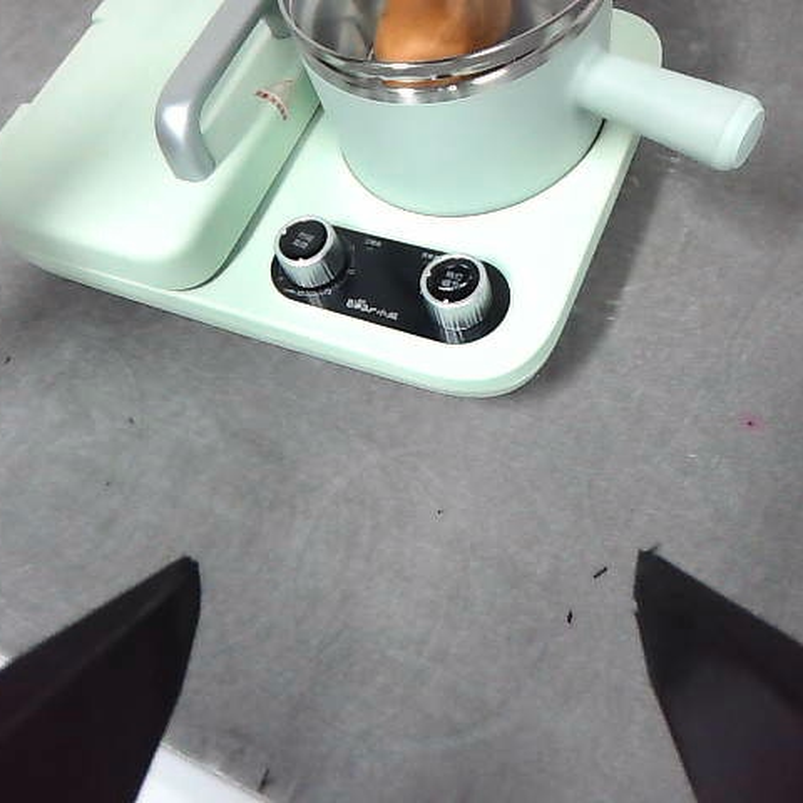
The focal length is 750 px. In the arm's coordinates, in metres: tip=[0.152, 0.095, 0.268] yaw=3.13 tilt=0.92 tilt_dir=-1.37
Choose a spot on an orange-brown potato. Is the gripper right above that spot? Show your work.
Orange-brown potato: pixel (429, 25)
Going straight down, the gripper lands at: (562, 740)
Offset right in the image ~ -0.021 m
Offset up in the image ~ 0.294 m
Image right, in the arm's axes = (cos(yaw), sin(yaw)) = (cos(3.13), sin(3.13)) = (-1.000, 0.012)
Image up, in the arm's axes = (-sin(yaw), cos(yaw)) = (-0.012, -1.000)
Move = offset right * image right + offset up * image up = -0.021 * (-1.000, 0.012) + 0.294 * (-0.012, -1.000) = (0.017, -0.294) m
Goal = tip + move = (0.152, 0.095) + (0.017, -0.294) = (0.169, -0.199) m
Length of the move = sqrt(0.017**2 + (-0.294)**2) = 0.294 m
Lined up (within 0.02 m)? 0.294 >= 0.02, so no
